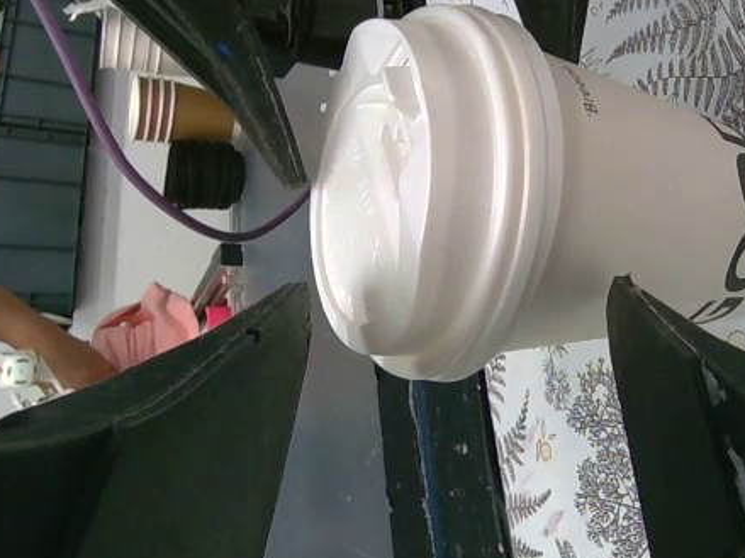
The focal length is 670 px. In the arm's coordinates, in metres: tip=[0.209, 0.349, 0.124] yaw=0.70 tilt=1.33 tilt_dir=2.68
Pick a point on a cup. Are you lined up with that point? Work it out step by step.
Cup: pixel (496, 178)
Where the gripper would land if it went straight down: (459, 296)
Error right in the picture ≈ 0.026 m
Error up in the picture ≈ 0.020 m
Picture right, in the arm's axes = (cos(yaw), sin(yaw)) = (cos(0.70), sin(0.70)) = (0.765, 0.644)
Picture up, in the arm's axes = (-sin(yaw), cos(yaw)) = (-0.644, 0.765)
Move = error right × picture right + error up × picture up = 0.026 × (0.765, 0.644) + 0.020 × (-0.644, 0.765) = (0.007, 0.032) m
Goal = tip + move = (0.209, 0.349) + (0.007, 0.032) = (0.216, 0.381) m
Length of the move = √(0.007² + 0.032²) = 0.033 m
Lined up (within 0.02 m)? 0.033 ≥ 0.02, so no
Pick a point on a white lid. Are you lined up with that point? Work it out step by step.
White lid: pixel (428, 195)
Where the gripper would land if it went straight down: (459, 296)
Error right in the picture ≈ 0.022 m (measured in the arm's xy plane; from this camera angle, the point appears left of the landing spot)
Error up in the picture ≈ 0.015 m
Picture right, in the arm's axes = (cos(yaw), sin(yaw)) = (cos(0.70), sin(0.70)) = (0.765, 0.644)
Picture up, in the arm's axes = (-sin(yaw), cos(yaw)) = (-0.644, 0.765)
Move = error right × picture right + error up × picture up = 0.022 × (0.765, 0.644) + 0.015 × (-0.644, 0.765) = (0.007, 0.026) m
Goal = tip + move = (0.209, 0.349) + (0.007, 0.026) = (0.216, 0.375) m
Length of the move = √(0.007² + 0.026²) = 0.027 m
Lined up (within 0.02 m)? 0.027 ≥ 0.02, so no
